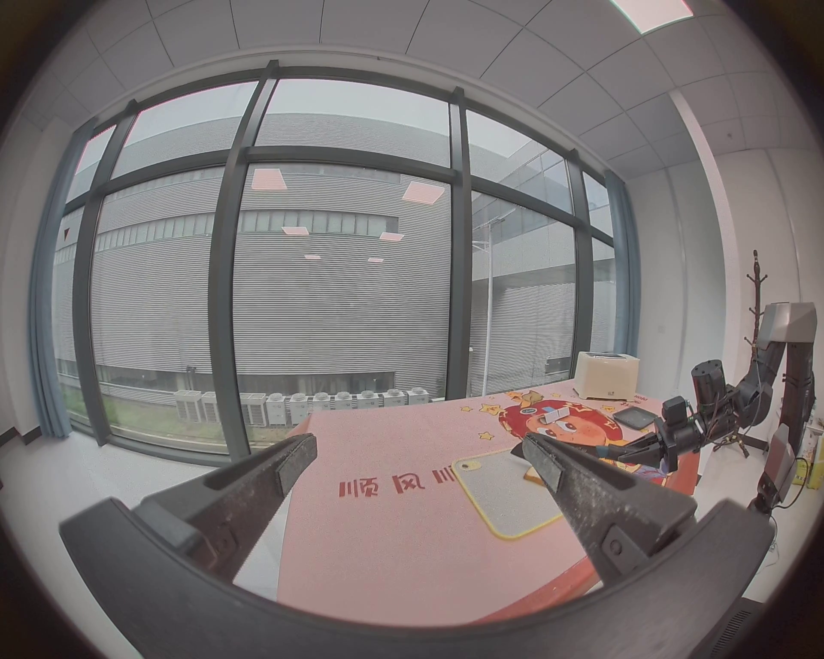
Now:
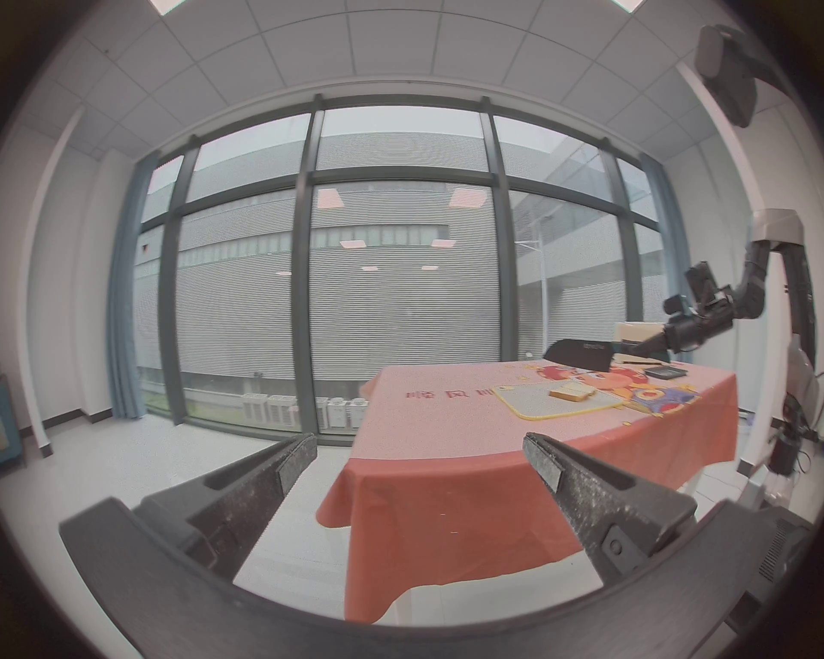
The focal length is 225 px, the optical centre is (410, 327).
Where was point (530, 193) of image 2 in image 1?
[487, 194]
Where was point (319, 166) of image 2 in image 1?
[259, 142]
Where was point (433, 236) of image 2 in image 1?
[382, 228]
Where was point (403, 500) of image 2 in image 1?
out of view
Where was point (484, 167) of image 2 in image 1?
[446, 163]
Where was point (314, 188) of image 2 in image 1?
[249, 166]
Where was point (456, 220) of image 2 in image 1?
[409, 213]
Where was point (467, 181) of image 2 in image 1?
[426, 175]
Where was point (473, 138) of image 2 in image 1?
[436, 132]
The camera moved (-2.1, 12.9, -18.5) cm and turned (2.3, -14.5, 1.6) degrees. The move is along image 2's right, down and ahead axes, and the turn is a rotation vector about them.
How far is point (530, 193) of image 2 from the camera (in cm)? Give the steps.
In image 1: (487, 194)
Lens distortion: too large to triangulate
Depth by eye ≈ 156.9 cm
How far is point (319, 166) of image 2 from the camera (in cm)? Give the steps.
In image 1: (259, 142)
Lens distortion: too large to triangulate
Depth by eye ≈ 148.3 cm
